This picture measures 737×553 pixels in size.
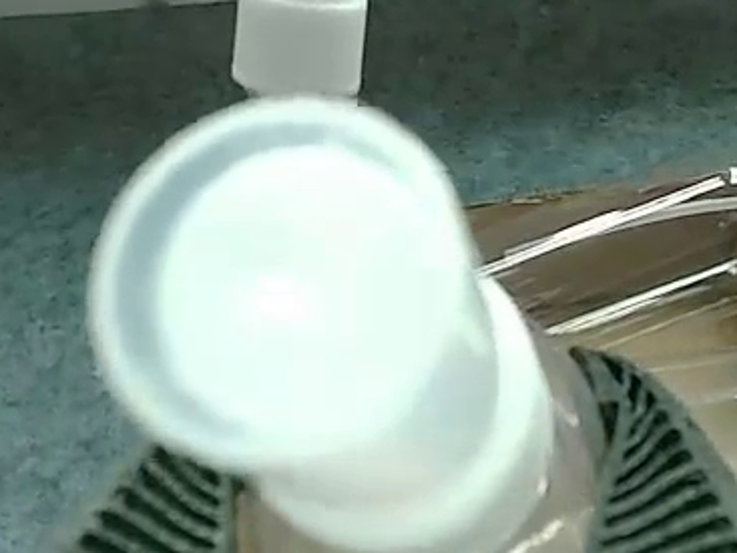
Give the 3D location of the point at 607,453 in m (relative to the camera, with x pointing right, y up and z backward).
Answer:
(0.027, -0.020, -0.104)

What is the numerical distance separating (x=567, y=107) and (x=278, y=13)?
0.466 ft

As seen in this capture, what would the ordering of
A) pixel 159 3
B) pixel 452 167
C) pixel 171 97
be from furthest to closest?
pixel 159 3
pixel 171 97
pixel 452 167

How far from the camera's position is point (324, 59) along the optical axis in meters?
0.15

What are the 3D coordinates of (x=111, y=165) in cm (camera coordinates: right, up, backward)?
(-7.2, 3.1, -26.2)

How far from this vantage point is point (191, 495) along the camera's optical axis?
94mm

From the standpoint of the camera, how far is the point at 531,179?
251 millimetres

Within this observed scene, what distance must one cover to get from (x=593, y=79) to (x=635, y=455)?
19.7 centimetres

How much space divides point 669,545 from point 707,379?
0.13 metres

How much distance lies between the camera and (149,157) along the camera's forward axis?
263mm

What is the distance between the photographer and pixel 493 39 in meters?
0.29

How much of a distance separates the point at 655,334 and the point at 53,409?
143 mm

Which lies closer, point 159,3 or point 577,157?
point 577,157

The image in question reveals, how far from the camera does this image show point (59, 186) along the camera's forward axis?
0.26 m

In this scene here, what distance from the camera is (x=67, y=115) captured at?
0.28 meters

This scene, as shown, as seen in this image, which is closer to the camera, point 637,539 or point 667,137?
point 637,539

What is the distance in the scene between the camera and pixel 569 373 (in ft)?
0.36

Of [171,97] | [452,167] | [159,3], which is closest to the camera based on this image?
[452,167]

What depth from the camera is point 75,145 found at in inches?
10.51

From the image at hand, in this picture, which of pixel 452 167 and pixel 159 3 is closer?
pixel 452 167

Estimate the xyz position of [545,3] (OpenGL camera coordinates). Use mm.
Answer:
(60, 93, -298)

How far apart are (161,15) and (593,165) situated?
0.15m
